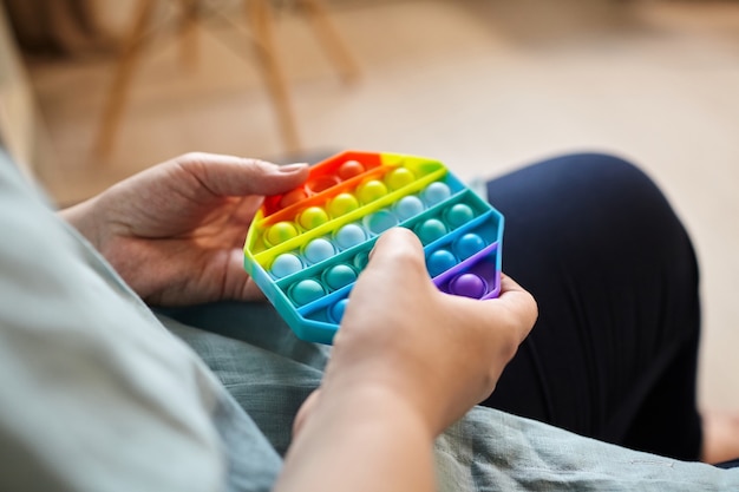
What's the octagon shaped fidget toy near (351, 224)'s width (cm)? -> The estimated width of the octagon shaped fidget toy near (351, 224) is 12.3 cm.
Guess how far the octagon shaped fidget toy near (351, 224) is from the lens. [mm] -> The octagon shaped fidget toy near (351, 224) has a depth from the camera of 527 mm.
